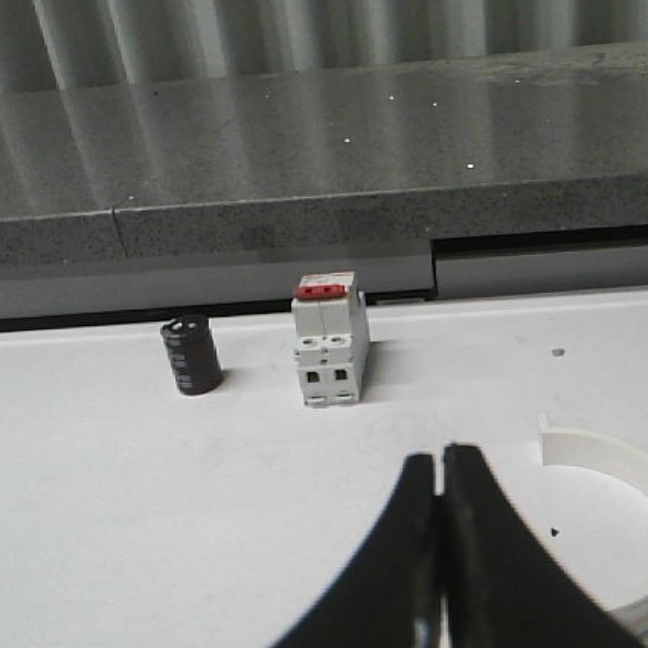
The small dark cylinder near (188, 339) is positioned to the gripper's left.
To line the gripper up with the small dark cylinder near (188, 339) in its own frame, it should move 164 mm left and 120 mm down.
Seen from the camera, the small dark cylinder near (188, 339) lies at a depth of 481 mm.
